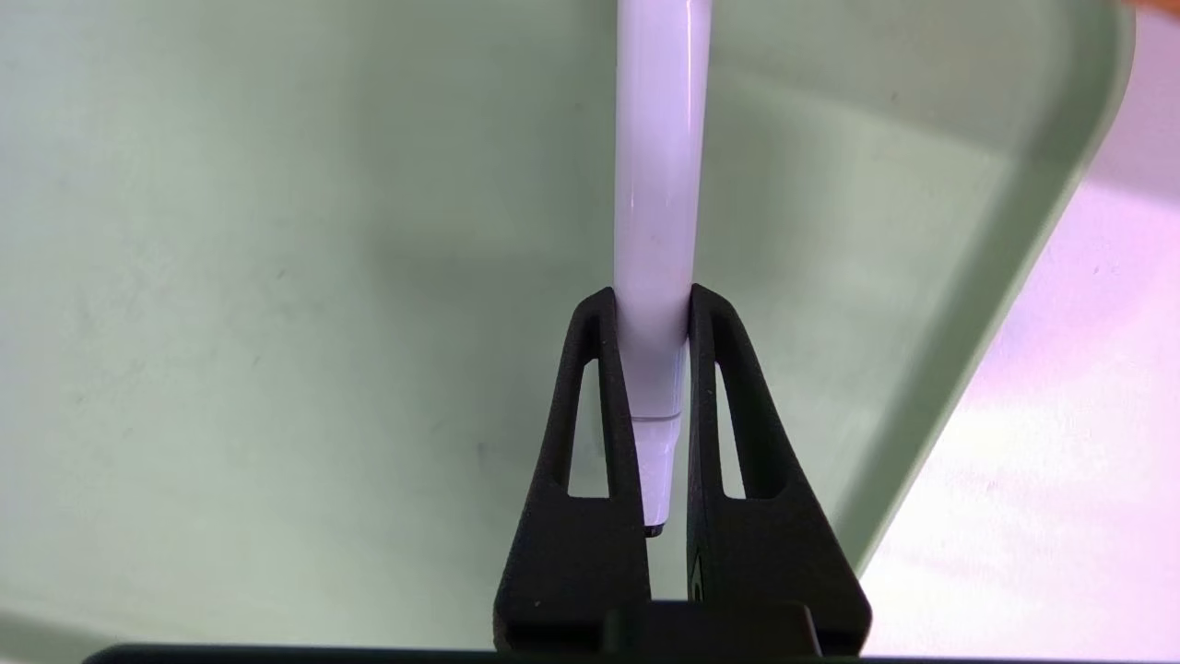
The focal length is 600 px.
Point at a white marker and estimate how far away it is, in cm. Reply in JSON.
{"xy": [661, 65], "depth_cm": 11.9}
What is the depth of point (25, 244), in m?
0.152
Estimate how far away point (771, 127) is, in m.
0.134
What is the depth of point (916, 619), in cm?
18.2
